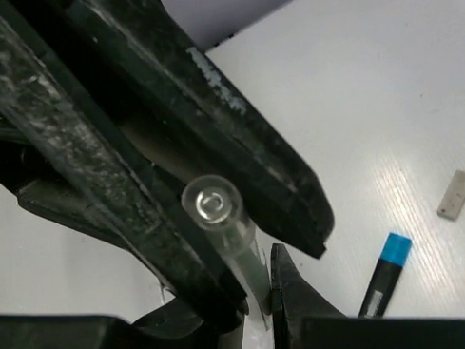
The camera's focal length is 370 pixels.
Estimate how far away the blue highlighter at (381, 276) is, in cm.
40.1
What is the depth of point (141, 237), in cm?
6.4
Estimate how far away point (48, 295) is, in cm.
61.2
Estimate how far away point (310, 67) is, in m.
0.544
